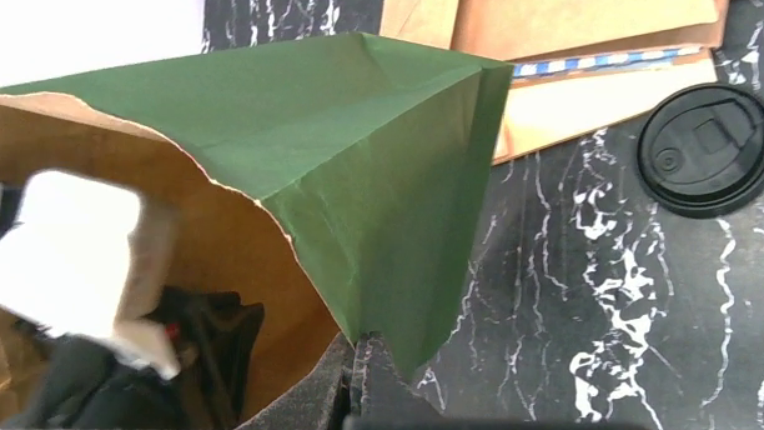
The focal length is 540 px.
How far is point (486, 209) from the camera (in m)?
0.497
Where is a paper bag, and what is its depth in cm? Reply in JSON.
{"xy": [537, 16], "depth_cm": 42.6}
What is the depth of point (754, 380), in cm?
36.8
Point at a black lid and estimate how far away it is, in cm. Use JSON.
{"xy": [709, 145], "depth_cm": 35.6}
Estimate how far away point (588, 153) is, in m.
0.441
